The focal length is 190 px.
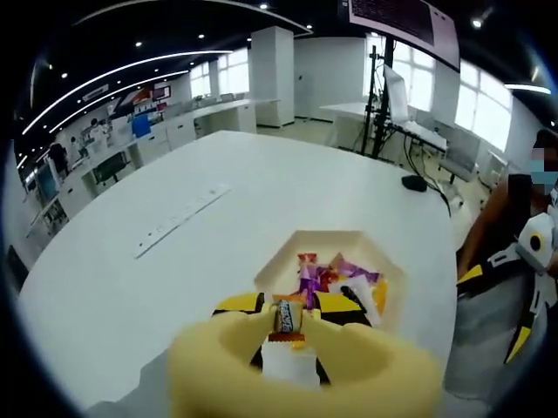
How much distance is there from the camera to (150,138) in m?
1.532

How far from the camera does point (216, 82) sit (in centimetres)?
453.1

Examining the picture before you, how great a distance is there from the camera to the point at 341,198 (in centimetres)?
42.3

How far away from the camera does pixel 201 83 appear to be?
183.39 inches

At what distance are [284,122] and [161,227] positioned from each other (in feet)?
13.577

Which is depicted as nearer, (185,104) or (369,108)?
(369,108)

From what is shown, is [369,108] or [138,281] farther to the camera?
[369,108]

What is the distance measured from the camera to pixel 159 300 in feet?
0.715

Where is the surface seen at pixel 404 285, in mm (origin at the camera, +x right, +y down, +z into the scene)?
(167, 104, 207)

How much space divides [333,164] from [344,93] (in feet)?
13.579

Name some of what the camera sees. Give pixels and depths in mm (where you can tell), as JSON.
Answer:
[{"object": "cream hexagonal container", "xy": [347, 236], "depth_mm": 293}, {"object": "small orange wrapped candy", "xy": [288, 317], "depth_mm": 112}, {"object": "person", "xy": [495, 228]}, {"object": "flat white strip", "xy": [179, 222], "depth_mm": 364}]

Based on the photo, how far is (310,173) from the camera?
51.7cm

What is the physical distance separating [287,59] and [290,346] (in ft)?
14.907

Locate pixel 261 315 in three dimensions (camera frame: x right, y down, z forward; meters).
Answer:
(-0.013, 0.055, 0.087)

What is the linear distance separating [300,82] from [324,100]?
32.94 inches

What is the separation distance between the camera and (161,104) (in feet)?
10.938

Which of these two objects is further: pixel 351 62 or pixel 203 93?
pixel 203 93

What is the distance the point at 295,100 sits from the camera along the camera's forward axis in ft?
14.026
